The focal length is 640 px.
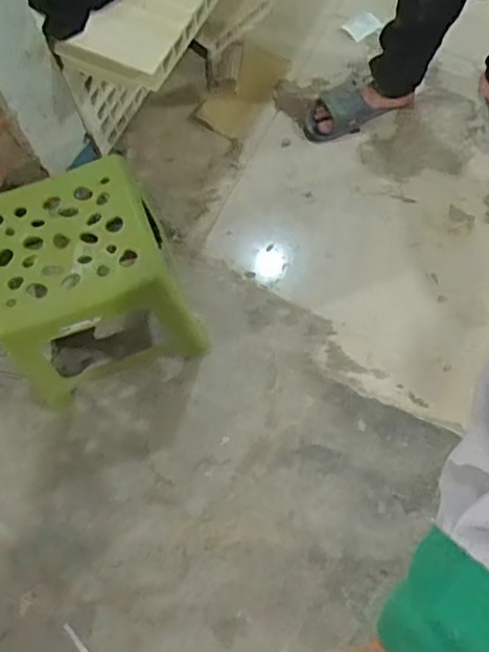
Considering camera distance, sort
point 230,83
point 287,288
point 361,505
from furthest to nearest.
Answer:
point 230,83 → point 287,288 → point 361,505

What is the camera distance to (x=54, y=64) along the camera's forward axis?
1044 mm

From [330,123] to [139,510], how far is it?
0.85 meters

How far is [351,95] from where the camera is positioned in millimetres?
1299

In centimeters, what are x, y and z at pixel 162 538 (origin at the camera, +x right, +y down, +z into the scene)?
(-13.8, 35.9, 108.4)

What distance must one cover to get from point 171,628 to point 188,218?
745 mm

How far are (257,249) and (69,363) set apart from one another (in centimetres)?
41.4

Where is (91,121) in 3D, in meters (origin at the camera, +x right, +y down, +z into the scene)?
(-0.291, -0.388, 1.206)

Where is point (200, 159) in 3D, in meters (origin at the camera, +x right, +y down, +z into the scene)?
(-0.093, -0.349, 1.328)

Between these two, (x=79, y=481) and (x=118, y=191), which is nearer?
(x=118, y=191)

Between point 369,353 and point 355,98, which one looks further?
point 355,98

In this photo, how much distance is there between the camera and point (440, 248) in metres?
1.24

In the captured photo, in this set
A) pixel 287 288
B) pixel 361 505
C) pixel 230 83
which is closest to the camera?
pixel 361 505

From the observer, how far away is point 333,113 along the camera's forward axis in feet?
4.28

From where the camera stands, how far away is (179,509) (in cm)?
106.9

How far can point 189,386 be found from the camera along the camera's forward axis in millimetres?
1166

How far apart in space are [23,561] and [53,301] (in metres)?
0.48

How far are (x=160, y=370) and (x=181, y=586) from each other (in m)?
0.37

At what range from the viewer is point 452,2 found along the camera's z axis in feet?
3.41

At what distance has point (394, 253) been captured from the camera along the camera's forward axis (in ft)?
4.08

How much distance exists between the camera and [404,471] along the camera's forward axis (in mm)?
1101

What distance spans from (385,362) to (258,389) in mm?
236

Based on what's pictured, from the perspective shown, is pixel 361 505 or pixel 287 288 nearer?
pixel 361 505
